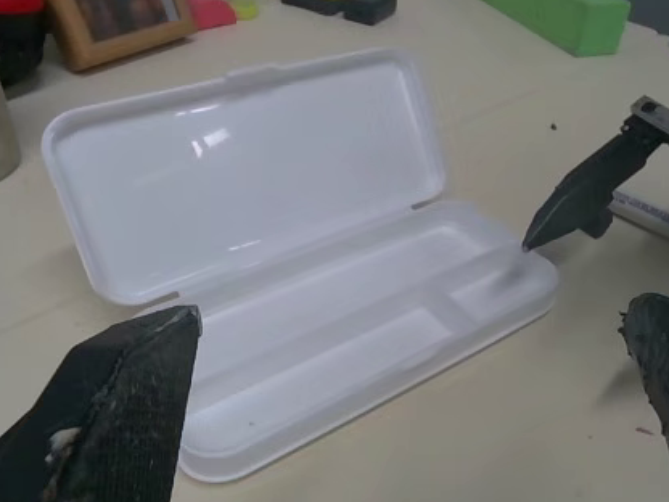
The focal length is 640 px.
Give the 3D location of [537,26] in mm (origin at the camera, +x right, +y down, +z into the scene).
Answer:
(212, -234, 663)

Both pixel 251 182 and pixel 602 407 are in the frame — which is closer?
pixel 602 407

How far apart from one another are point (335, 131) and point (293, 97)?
28 mm

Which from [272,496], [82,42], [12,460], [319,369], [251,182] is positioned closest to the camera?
[12,460]

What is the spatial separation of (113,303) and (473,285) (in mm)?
172

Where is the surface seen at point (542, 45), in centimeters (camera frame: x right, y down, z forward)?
(20.9, -20.6, 63.9)

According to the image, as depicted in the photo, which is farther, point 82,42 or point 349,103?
point 82,42

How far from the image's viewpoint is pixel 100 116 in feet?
0.96

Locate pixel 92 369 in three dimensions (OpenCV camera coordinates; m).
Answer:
(-0.028, 0.014, 0.075)

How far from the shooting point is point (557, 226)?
0.31 metres

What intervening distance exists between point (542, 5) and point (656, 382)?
64.7 centimetres

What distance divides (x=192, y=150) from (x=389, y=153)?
0.362 ft

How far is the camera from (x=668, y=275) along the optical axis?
333 mm

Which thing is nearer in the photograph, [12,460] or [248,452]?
[12,460]

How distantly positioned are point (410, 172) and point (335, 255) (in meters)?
0.07

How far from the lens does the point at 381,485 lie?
231mm

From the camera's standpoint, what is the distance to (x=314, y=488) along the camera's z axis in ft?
0.75

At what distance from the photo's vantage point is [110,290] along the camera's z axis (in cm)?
29.2

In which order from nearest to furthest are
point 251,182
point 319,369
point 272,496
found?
point 272,496
point 319,369
point 251,182

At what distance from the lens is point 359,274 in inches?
13.01

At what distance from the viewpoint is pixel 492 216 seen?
15.07 inches

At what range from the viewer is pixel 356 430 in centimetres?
24.8

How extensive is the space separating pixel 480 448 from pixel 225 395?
0.341ft
